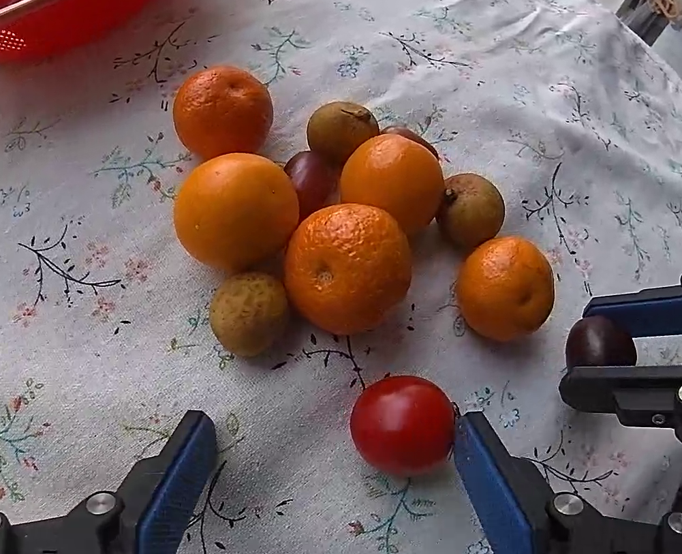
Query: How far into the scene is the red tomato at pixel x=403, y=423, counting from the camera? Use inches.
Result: 4.4 in
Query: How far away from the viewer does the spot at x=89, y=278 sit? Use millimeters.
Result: 133 mm
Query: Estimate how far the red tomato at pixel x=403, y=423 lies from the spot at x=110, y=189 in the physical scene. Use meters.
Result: 0.138 m
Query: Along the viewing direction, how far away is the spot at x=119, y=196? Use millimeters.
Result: 147 mm
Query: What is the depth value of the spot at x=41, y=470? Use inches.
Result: 4.0 in
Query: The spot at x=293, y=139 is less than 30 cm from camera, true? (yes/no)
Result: yes
